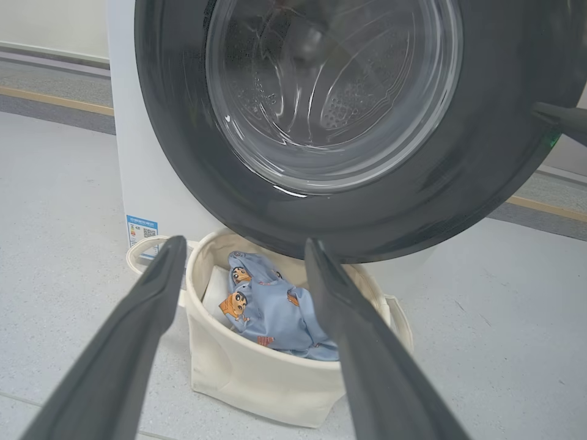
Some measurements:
Prompt: closer one? pixel (519, 350) / pixel (125, 54)
A. pixel (519, 350) B. pixel (125, 54)
Response: B

Prompt: How far away does the basket located at (257, 379) sit from the point where this was shot?
A. 419 millimetres B. 1159 millimetres C. 1929 millimetres D. 697 millimetres
Response: A

Prompt: the camera and pixel (80, 80) more than 3000 millimetres apart?
A. Yes B. No
Response: B

Prompt: Which sits further from the lens, pixel (326, 55) or pixel (495, 351)?
A. pixel (326, 55) B. pixel (495, 351)
Response: B

Prompt: From where this photo was taken, how far away is pixel (485, 324)?
A. 3563 millimetres B. 7430 millimetres C. 1708 millimetres D. 819 millimetres
Response: D

Prompt: Give the depth of pixel (359, 134) relative to the camera.
A. 1019 millimetres B. 481 millimetres
Response: B

